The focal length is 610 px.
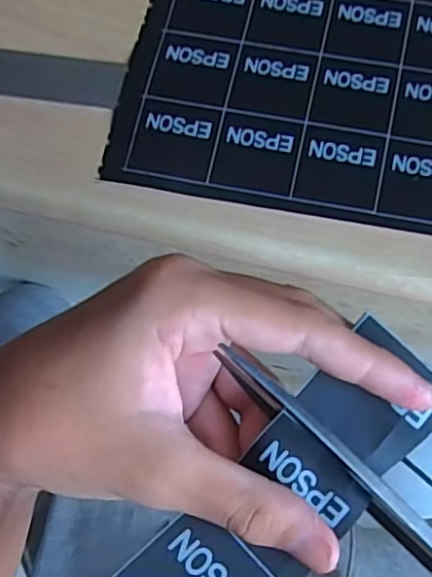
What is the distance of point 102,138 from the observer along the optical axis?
0.313 meters

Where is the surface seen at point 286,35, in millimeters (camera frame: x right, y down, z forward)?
(37, -127, 322)

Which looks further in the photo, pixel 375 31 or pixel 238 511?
pixel 375 31

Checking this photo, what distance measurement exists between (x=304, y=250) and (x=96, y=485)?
15.2cm

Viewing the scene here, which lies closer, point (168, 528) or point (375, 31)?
point (168, 528)

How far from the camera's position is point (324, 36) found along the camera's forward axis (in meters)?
0.319

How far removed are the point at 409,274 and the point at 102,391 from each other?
15.9 centimetres

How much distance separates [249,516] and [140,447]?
3.7 centimetres

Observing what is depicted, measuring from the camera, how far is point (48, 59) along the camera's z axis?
1.084 ft

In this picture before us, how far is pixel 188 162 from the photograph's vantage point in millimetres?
303

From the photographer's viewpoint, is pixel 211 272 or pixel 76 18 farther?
pixel 76 18

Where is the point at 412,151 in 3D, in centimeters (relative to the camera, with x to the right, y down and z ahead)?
(9.4, -6.5, 29.0)

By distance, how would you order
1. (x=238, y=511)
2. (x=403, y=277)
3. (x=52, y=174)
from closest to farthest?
(x=238, y=511)
(x=403, y=277)
(x=52, y=174)

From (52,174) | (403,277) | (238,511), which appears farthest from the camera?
(52,174)

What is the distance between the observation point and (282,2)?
0.329 m

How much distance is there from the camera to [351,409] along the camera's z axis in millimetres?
183

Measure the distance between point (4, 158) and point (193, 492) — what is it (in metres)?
0.212

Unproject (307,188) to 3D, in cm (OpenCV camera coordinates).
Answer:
(4.4, -4.7, 29.2)

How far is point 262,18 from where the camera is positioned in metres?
0.327

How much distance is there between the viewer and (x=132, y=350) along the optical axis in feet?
0.569

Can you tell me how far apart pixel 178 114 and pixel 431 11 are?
14.0 centimetres

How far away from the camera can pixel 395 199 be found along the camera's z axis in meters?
0.285
